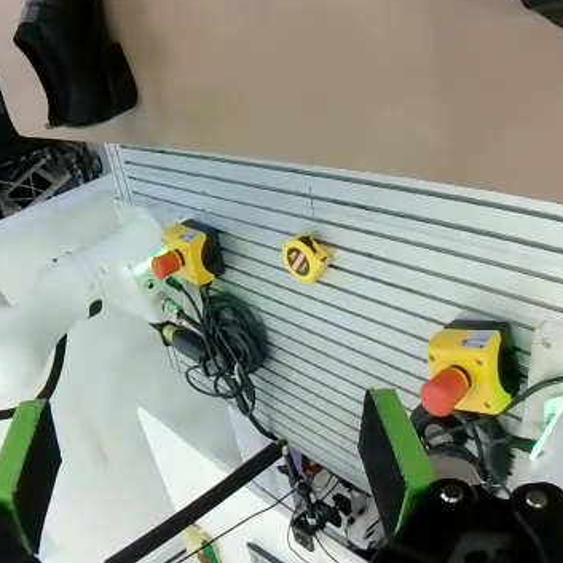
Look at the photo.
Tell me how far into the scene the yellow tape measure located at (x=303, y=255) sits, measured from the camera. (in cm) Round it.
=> The yellow tape measure located at (x=303, y=255) sits about 71 cm away.
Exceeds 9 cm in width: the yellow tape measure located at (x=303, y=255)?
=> nope
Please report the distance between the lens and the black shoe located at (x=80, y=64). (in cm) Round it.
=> 58 cm or so.
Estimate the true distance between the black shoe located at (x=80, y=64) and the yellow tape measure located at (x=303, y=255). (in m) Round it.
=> Just about 0.35 m.
